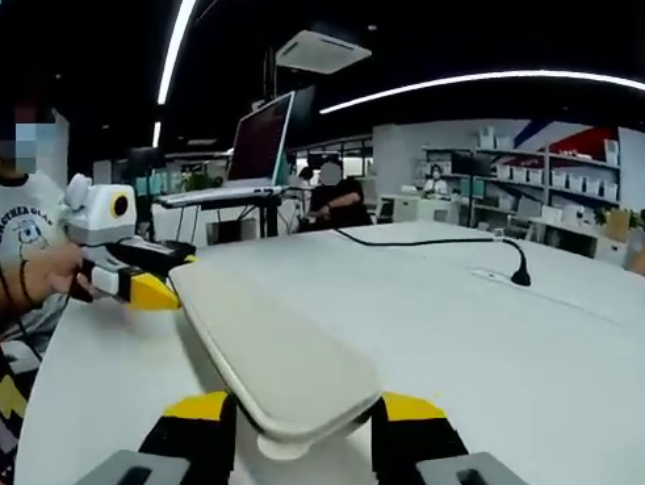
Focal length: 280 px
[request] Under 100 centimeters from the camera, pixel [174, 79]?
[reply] No
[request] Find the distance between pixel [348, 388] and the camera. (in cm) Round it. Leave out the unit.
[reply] 9
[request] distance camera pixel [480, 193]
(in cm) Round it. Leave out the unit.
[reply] 333
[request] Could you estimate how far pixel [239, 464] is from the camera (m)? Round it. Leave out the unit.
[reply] 0.10
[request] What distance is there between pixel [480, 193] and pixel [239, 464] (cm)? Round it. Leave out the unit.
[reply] 400
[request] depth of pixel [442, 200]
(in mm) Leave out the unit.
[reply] 3596
